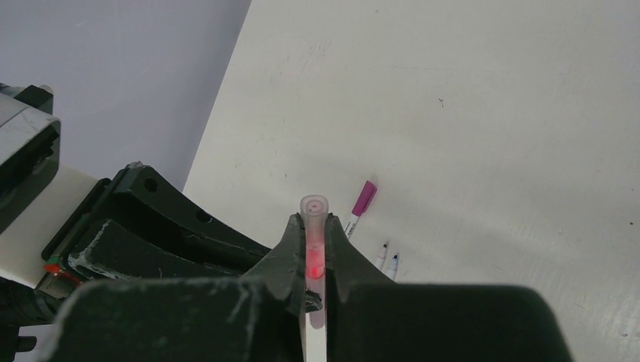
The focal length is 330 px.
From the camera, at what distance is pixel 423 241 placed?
1.066ft

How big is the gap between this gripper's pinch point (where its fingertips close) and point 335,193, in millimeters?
264

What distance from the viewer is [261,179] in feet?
1.695

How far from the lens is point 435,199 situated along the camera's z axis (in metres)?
0.327

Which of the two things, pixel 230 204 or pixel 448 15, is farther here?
pixel 230 204

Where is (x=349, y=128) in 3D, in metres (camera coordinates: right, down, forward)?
(0.037, -0.071, 0.420)

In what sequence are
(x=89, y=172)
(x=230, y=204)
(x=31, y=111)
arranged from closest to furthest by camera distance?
(x=31, y=111) → (x=230, y=204) → (x=89, y=172)

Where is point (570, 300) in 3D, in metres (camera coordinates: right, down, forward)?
(0.187, 0.087, 0.242)

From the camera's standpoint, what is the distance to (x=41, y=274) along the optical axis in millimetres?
137

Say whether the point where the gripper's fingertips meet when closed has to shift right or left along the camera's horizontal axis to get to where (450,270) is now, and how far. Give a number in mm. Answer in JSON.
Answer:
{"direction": "right", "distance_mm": 122}

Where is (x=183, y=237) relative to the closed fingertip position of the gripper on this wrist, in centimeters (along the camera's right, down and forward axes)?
(-7.4, 1.1, 2.8)

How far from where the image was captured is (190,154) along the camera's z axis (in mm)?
769

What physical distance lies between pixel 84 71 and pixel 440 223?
648 millimetres

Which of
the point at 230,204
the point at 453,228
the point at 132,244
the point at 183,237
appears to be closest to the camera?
the point at 132,244

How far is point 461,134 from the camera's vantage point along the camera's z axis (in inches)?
12.77

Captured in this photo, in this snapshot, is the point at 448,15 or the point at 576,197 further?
the point at 448,15

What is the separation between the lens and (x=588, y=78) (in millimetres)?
266

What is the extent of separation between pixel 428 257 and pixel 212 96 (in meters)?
0.640

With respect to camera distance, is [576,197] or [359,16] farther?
[359,16]

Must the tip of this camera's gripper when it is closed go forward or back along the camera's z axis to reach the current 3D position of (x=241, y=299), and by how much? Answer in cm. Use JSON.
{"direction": "back", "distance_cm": 11.6}

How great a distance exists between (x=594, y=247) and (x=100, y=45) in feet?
2.479

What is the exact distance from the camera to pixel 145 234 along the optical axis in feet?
0.578

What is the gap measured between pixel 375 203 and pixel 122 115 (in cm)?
55.4

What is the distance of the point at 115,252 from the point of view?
0.469 feet

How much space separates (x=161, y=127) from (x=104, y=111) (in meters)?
0.111

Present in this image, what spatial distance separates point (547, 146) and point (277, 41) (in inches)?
18.12

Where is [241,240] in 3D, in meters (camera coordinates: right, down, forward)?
(-0.046, 0.032, 0.188)
